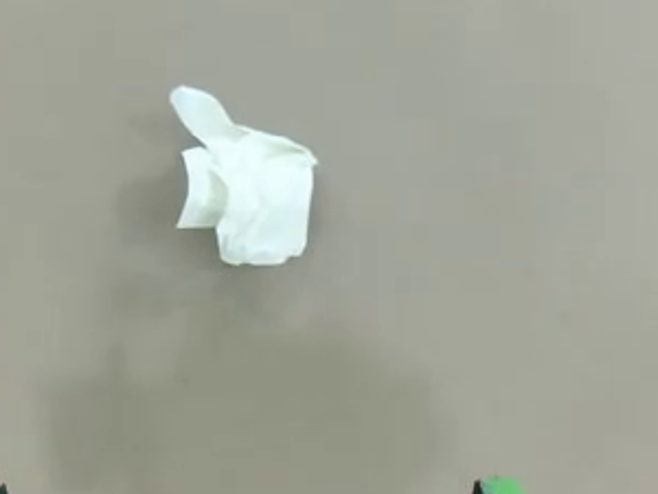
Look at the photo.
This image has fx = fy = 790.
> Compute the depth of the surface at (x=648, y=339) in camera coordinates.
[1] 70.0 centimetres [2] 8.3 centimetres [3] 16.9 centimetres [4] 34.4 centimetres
4
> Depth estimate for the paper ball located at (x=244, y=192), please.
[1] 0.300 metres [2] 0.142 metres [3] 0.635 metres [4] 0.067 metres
1
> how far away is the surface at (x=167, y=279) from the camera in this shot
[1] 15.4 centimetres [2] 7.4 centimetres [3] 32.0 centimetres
3
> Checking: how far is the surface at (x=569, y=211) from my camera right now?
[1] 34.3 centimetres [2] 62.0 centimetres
1
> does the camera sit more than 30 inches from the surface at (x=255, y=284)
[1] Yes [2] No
2
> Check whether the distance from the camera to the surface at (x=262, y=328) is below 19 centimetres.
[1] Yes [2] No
2
